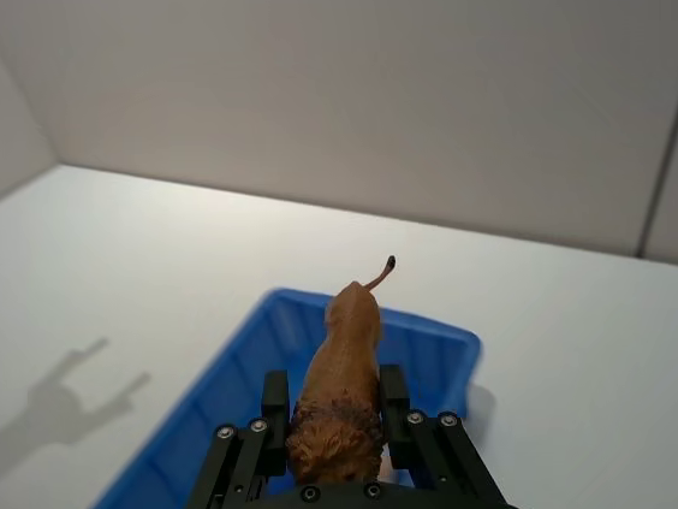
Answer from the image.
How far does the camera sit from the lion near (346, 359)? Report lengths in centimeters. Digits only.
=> 15.4
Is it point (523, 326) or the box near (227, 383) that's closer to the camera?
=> box near (227, 383)
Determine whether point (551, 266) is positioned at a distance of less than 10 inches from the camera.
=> No.
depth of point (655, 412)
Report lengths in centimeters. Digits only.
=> 33.5
